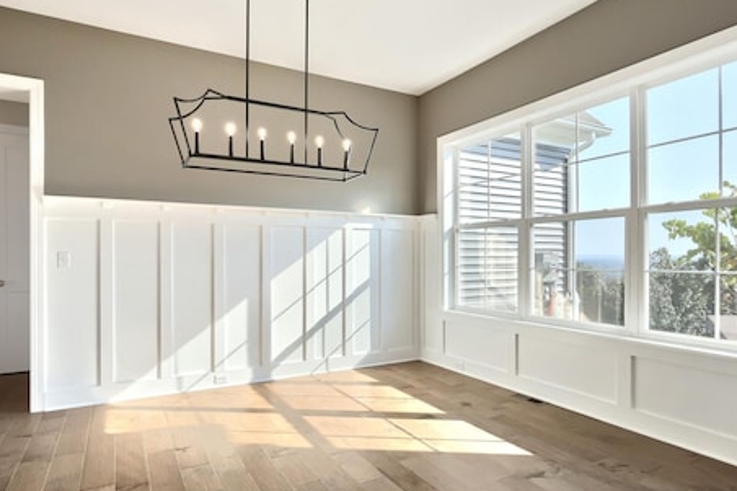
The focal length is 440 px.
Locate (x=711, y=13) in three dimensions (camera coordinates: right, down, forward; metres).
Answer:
(2.06, -1.40, 2.90)

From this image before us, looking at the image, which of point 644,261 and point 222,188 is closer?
point 644,261

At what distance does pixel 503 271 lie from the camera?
4381 mm

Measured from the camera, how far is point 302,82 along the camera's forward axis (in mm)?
4535

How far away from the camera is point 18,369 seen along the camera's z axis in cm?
428

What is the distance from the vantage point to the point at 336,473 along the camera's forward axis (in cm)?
243

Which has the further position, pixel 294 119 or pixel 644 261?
pixel 294 119

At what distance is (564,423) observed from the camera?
10.8ft

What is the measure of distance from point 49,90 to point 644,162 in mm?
4530

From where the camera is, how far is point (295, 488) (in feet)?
7.37

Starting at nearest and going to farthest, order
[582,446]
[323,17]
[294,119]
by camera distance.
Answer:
[582,446] < [323,17] < [294,119]

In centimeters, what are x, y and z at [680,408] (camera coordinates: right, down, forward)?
(196, 104, 293)

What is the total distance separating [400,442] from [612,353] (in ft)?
5.53

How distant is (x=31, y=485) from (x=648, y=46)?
15.1ft

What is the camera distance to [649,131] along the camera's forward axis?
130 inches

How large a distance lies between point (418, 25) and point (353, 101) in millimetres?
1278

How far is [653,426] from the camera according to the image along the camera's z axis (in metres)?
3.06

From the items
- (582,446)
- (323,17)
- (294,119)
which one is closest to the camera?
(582,446)

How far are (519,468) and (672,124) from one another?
2.48 m

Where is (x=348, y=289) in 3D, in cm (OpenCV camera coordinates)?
(-24, 48, 468)

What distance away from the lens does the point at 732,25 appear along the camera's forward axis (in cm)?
280

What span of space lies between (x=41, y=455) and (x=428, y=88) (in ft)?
15.9

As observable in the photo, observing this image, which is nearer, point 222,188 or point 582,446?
point 582,446
